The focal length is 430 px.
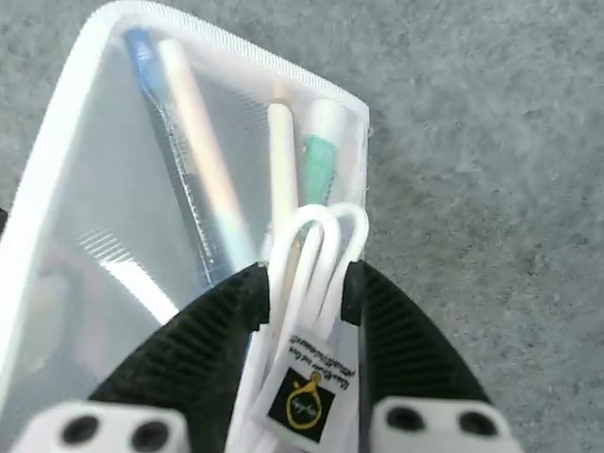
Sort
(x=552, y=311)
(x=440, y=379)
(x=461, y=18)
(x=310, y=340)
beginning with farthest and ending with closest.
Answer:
(x=552, y=311), (x=461, y=18), (x=310, y=340), (x=440, y=379)

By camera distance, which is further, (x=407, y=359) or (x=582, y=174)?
(x=582, y=174)

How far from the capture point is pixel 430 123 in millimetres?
217

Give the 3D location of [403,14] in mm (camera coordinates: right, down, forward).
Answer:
(50, -98, 202)

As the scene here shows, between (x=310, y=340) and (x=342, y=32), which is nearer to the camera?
(x=310, y=340)

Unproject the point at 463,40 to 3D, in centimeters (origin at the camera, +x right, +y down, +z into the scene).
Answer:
(7.9, -8.7, 20.5)

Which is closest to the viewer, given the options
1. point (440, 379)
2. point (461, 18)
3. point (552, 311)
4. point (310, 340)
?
point (440, 379)

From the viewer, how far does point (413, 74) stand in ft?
0.689

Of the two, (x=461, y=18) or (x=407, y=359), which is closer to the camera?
(x=407, y=359)

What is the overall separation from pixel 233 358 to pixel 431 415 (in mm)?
46

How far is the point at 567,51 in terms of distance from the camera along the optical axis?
20.5cm

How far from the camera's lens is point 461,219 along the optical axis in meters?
0.231

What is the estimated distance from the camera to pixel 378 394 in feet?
0.268

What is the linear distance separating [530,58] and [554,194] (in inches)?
2.80

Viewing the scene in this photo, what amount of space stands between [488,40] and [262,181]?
0.129m

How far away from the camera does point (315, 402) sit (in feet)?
0.437

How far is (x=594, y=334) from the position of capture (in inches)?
9.83

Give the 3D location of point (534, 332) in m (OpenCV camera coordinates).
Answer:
(0.138, 0.064, 0.250)

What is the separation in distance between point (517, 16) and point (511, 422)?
23.4 cm

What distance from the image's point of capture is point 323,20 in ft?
0.668

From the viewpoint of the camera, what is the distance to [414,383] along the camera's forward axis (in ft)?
0.277

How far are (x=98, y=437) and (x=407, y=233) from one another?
19.1 cm
